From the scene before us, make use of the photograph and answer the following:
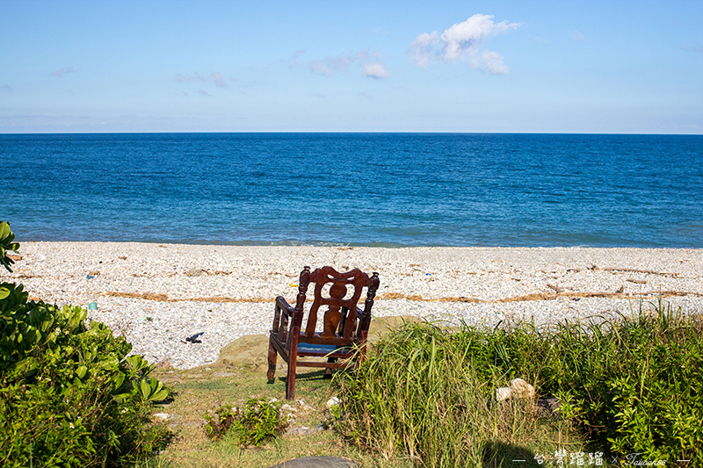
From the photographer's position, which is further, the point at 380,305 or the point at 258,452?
the point at 380,305

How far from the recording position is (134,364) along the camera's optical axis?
351 centimetres

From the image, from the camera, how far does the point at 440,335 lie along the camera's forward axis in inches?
152

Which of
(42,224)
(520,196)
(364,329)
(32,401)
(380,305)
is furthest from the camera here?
(520,196)

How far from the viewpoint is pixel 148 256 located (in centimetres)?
1164

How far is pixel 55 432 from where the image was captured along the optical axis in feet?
7.73

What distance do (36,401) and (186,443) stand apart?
1.16 m

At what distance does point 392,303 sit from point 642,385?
18.2 ft

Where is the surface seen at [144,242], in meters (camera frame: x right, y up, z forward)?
(-6.79, -0.29, 15.75)

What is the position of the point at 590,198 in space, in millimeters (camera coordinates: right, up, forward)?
(13601, 1997, 27281)

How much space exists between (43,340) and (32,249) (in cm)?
1175

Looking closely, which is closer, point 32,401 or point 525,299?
point 32,401

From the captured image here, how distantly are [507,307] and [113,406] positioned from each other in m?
6.64

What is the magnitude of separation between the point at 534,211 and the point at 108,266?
19.3 metres

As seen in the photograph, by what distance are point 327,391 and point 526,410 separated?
1699mm

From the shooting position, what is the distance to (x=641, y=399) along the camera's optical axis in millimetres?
2869

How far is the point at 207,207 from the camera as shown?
23.3 meters

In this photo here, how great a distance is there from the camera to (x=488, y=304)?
27.6ft

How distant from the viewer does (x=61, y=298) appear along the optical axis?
785 centimetres

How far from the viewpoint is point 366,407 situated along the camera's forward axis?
3.31 metres

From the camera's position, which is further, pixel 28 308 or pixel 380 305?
pixel 380 305

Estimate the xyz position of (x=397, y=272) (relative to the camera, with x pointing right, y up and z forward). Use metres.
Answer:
(1.03, -0.87, 10.76)

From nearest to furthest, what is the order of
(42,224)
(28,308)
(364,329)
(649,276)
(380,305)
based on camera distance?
1. (28,308)
2. (364,329)
3. (380,305)
4. (649,276)
5. (42,224)
